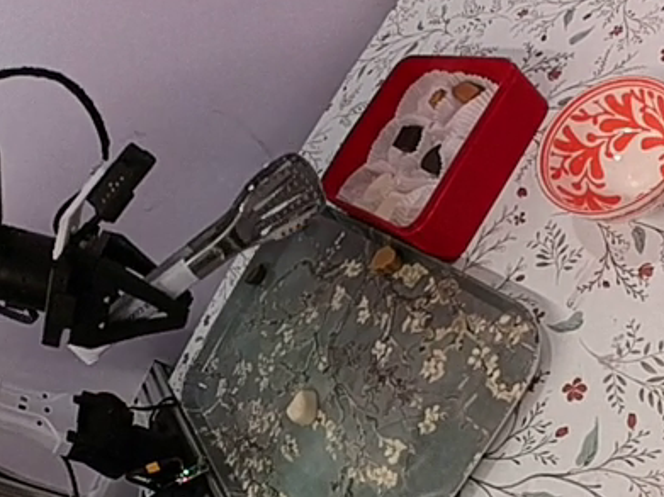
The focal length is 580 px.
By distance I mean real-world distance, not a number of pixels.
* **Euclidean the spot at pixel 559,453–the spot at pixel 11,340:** 76.3 cm.
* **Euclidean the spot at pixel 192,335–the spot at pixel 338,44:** 49.5 cm.
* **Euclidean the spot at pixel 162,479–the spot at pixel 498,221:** 50.8 cm.
